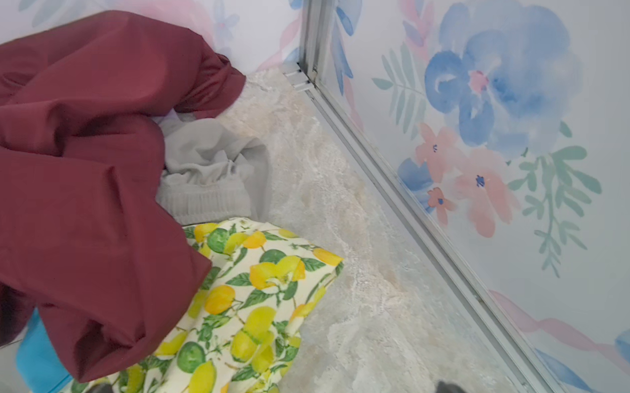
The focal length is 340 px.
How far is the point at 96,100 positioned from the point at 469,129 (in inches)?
14.77

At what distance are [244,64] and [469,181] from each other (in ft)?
1.22

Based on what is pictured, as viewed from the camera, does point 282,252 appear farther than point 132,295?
Yes

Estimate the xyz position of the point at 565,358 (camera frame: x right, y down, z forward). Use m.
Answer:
(0.256, 0.158, 0.377)

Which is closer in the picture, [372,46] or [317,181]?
[317,181]

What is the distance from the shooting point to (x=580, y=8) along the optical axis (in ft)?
0.90

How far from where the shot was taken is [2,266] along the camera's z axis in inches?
8.08

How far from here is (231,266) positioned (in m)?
0.24

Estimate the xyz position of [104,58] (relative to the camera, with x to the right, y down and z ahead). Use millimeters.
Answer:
(-225, -138, 339)

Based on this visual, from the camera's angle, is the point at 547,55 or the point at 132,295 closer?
the point at 132,295

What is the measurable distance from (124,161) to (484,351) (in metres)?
0.38

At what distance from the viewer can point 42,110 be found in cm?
24.9

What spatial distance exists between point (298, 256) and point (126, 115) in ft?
0.72

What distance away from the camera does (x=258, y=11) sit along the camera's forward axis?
1.636 feet

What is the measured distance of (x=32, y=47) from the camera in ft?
1.14

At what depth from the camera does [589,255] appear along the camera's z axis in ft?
1.06

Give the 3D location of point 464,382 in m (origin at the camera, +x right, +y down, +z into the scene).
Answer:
(0.138, 0.165, 0.331)

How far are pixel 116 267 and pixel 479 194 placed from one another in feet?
1.23

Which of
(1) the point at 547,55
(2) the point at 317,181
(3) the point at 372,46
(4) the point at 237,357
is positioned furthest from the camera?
(3) the point at 372,46

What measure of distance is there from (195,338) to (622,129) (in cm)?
33.4

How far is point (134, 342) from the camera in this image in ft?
0.63

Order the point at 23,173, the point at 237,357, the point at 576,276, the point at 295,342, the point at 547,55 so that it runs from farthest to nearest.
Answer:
1. the point at 576,276
2. the point at 547,55
3. the point at 295,342
4. the point at 23,173
5. the point at 237,357

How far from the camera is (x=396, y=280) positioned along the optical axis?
14.90 inches
